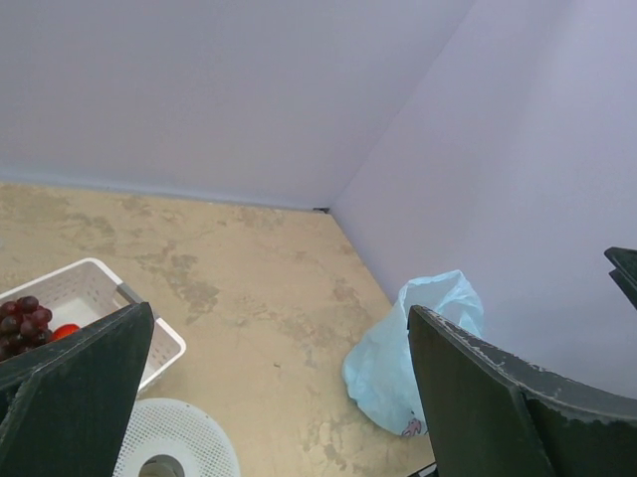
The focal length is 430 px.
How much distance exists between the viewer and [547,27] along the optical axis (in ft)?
2.936

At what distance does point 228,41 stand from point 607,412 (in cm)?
86.2

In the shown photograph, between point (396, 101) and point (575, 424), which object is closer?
point (575, 424)

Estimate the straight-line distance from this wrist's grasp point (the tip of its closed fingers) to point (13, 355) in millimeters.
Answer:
508

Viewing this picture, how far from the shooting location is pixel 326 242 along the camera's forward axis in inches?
46.30

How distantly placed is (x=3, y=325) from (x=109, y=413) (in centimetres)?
50.1

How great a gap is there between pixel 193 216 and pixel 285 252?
0.771 feet

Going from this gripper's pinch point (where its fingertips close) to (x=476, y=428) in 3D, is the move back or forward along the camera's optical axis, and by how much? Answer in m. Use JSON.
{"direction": "back", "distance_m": 0.055}

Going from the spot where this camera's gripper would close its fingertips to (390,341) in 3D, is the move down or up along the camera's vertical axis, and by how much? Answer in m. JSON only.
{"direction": "down", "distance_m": 0.155}

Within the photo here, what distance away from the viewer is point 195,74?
0.813 metres

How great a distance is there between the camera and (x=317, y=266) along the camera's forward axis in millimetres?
1075

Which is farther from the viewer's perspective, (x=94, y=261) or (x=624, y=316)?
(x=624, y=316)

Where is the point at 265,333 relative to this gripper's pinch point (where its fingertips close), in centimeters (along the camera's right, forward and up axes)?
(-9.0, 67.7, -15.8)

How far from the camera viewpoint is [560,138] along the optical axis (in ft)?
2.852

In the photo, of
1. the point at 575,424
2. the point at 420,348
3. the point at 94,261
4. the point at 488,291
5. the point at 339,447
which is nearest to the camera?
the point at 575,424

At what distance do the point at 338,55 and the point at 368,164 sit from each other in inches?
14.50

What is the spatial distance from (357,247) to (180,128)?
606mm

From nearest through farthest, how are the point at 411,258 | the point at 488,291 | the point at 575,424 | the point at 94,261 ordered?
the point at 575,424 < the point at 94,261 < the point at 488,291 < the point at 411,258

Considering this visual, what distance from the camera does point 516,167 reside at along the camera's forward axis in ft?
3.061

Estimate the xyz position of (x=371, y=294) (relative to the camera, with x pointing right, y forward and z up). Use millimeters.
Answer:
(136, 1114, -146)

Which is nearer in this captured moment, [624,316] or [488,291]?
[624,316]

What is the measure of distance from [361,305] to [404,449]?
0.351m

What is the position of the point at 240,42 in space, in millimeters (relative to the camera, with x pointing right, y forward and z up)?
(-150, 809, 374)

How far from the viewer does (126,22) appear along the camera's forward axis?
2.267 ft

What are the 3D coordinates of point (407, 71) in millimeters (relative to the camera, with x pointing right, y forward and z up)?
(220, 1071, 416)

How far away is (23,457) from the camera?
0.246ft

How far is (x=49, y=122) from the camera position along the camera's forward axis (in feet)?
2.442
